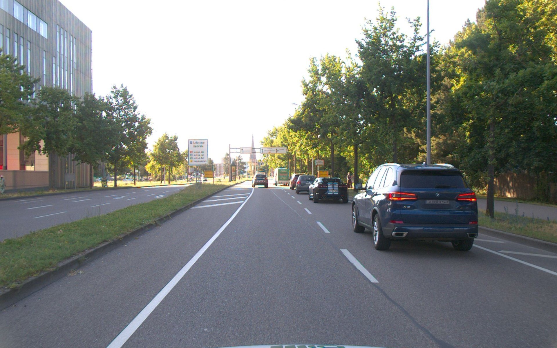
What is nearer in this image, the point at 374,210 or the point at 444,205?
the point at 444,205

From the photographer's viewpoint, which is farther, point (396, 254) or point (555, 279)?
point (396, 254)

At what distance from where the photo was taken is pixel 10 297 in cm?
530

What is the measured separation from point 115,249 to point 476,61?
39.9 ft

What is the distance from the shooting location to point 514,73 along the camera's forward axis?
13.4 metres

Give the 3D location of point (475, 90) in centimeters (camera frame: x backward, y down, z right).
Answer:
(-1556, -257, 639)

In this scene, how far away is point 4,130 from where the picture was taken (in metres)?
33.0

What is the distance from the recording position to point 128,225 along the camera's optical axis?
1146cm

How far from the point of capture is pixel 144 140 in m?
66.6

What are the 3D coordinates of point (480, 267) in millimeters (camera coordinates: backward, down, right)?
(-7842, 1531, 3305)

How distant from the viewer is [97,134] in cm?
5265

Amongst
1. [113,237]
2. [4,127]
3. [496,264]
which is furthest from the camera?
[4,127]

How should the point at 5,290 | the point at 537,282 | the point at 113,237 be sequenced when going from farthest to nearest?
the point at 113,237, the point at 537,282, the point at 5,290

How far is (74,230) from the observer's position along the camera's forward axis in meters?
10.0

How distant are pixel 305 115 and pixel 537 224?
41785 millimetres

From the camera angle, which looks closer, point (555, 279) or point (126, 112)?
point (555, 279)

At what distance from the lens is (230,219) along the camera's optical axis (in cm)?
1543

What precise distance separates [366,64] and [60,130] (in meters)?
31.7

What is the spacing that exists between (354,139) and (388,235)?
25.0 m

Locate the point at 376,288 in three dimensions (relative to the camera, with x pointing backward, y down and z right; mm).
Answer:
(-6407, 1532, 1282)

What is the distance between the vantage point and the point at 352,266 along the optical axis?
777 cm

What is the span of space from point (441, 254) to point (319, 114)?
3465cm

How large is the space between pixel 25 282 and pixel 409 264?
19.3 ft
